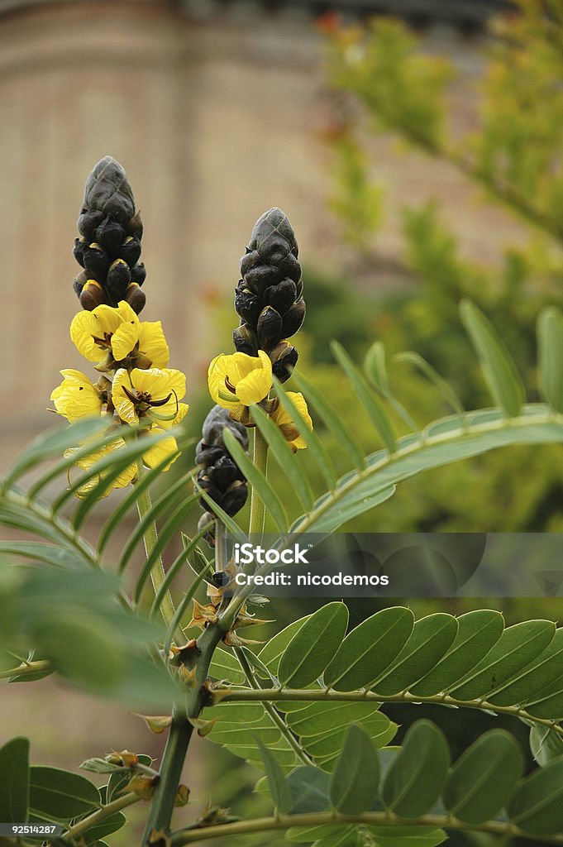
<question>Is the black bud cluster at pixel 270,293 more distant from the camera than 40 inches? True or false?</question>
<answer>false</answer>
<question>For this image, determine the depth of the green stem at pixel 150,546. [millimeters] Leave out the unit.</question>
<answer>671</answer>
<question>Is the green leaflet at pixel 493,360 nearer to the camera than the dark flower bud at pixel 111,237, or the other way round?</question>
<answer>green leaflet</answer>
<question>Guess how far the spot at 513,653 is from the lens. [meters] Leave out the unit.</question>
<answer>0.676</answer>
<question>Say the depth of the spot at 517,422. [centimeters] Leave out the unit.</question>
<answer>58.3</answer>
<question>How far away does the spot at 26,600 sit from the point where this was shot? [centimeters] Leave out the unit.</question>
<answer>49.4</answer>
